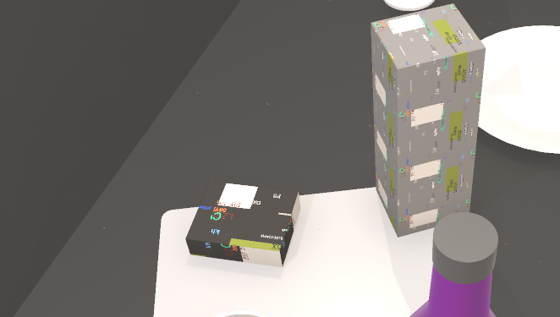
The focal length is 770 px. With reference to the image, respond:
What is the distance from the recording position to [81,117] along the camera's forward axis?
109.1 cm

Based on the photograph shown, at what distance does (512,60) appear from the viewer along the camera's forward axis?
89.5cm

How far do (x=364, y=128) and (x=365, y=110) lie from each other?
3.0cm

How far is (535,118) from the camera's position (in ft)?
2.71

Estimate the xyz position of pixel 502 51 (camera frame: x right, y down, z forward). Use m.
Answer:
(0.262, -0.125, 0.899)

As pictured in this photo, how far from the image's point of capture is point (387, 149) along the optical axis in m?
0.69

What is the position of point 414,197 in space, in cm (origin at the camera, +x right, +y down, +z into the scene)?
(12.3, 3.6, 70.4)

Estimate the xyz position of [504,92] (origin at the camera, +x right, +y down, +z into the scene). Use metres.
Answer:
(0.252, -0.074, 0.861)

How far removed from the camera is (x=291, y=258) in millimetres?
738

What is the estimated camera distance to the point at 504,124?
0.82 m

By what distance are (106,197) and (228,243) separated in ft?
0.56

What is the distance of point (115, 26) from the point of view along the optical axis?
112.4cm

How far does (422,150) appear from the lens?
663 mm

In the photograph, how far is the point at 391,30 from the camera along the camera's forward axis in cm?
62.6
